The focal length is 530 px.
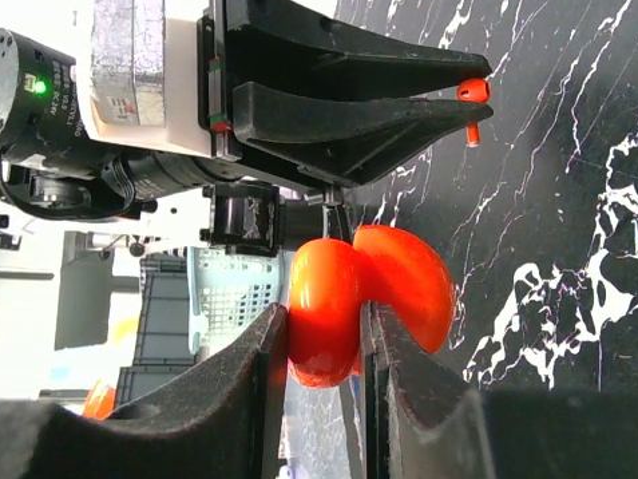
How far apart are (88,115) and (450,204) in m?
0.214

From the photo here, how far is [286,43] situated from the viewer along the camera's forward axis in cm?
22.5

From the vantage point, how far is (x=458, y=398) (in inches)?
2.98

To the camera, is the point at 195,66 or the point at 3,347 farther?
the point at 3,347

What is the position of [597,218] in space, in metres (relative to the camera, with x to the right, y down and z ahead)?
(0.109, -0.008, 0.198)

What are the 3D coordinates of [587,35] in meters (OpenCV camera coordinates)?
(0.111, -0.084, 0.210)

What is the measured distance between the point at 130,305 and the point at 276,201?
8.123 feet

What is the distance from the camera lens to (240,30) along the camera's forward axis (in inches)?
8.50

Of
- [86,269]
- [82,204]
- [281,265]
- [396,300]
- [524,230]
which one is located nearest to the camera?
[396,300]

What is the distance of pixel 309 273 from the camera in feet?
0.458

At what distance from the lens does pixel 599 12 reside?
0.204m

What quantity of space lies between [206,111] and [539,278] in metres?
0.162

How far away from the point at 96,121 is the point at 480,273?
0.200m

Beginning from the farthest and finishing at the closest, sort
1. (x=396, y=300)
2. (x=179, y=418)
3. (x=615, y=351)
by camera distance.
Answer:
1. (x=615, y=351)
2. (x=396, y=300)
3. (x=179, y=418)

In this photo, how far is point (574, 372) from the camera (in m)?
0.203

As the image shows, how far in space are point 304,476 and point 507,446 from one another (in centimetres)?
74.5

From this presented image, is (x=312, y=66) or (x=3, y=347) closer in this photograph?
(x=312, y=66)

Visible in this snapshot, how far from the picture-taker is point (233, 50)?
0.221 metres

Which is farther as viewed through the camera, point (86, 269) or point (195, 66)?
point (86, 269)

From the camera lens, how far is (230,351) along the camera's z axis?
0.102 meters

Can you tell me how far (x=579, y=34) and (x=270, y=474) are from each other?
0.210m

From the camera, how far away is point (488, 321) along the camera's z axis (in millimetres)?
270

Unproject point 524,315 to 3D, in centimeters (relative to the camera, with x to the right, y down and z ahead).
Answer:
(9.7, 3.5, 24.0)
